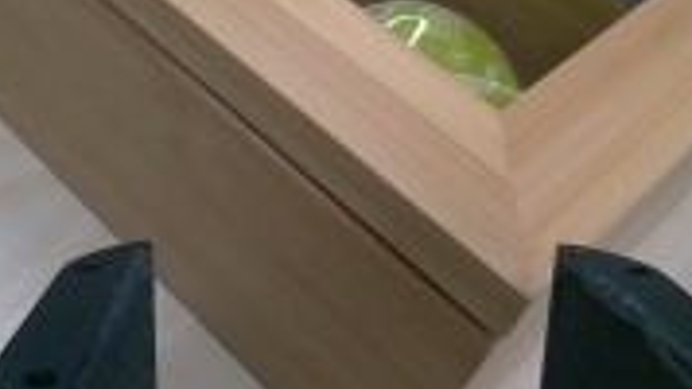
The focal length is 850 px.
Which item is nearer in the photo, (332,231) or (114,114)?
(332,231)

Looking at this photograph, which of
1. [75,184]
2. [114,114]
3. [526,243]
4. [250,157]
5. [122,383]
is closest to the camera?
[122,383]

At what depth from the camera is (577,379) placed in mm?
96

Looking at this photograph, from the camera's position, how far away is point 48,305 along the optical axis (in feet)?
0.278

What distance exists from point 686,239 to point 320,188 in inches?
5.76

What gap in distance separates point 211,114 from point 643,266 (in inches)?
3.01

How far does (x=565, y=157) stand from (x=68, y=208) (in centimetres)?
13.2

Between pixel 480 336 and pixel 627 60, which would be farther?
pixel 627 60

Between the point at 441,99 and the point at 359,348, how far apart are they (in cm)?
4.6

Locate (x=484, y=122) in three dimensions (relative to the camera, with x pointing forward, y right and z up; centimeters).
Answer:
(13.1, 2.0, 1.1)

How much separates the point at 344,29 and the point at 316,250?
3.6 centimetres

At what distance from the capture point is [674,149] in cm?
13.5

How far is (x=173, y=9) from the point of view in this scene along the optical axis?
137 millimetres

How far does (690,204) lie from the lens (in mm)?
247

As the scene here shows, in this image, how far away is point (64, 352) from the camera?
76 mm

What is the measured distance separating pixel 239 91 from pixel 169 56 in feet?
0.059

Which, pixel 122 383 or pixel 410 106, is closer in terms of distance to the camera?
pixel 122 383

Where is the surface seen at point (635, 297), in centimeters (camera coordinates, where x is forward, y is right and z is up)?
(9.0, 3.0, -1.1)

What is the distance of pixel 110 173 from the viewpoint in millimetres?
188

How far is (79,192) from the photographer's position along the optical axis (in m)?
0.209

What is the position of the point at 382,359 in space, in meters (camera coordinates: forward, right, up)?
(0.145, 0.006, -0.029)

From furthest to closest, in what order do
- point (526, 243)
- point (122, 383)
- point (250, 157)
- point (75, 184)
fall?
1. point (75, 184)
2. point (250, 157)
3. point (526, 243)
4. point (122, 383)

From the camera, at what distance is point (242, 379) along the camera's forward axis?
19.0cm
